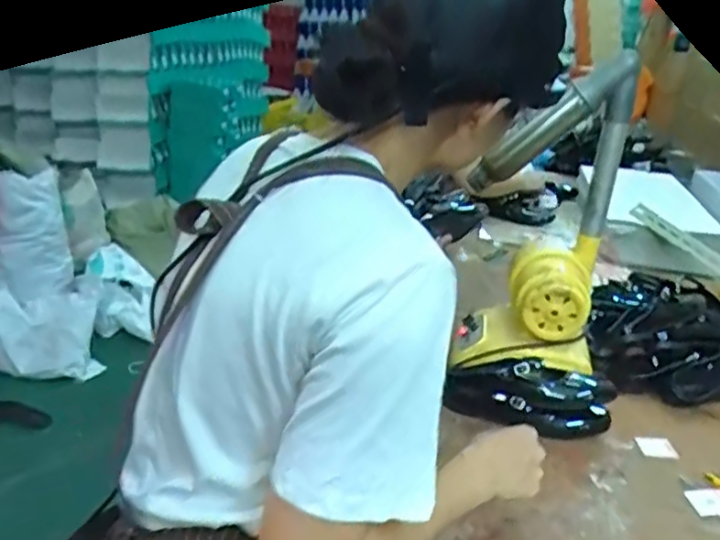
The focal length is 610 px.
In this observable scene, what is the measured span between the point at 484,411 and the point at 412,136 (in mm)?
516

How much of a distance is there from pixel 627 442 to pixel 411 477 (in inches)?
21.08

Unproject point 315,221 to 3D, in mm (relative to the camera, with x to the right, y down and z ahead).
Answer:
(-34, -36, 462)

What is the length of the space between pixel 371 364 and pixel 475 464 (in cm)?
23.2

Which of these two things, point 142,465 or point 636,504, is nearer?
point 142,465

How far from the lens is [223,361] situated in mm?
505

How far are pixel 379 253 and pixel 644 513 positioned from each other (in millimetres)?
552

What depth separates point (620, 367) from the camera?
40.80 inches

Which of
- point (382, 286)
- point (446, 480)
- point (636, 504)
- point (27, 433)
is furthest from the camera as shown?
point (27, 433)

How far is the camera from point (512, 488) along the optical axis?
0.618m

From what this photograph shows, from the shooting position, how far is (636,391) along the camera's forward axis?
0.990 metres

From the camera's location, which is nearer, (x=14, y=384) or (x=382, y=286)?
(x=382, y=286)

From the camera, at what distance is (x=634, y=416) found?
3.082 ft

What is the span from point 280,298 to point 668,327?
2.653 feet

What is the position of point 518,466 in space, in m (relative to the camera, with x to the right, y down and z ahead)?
(0.163, 0.202, 0.631)

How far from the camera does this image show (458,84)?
0.530 metres

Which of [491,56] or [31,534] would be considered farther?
[31,534]

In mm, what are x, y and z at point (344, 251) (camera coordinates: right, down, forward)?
(-11, -14, 446)

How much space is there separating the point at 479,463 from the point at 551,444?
0.305m

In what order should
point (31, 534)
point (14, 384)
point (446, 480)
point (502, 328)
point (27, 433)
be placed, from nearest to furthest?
point (446, 480), point (502, 328), point (31, 534), point (27, 433), point (14, 384)

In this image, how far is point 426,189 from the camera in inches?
39.33

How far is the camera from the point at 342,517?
444 mm

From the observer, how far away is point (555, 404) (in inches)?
33.38
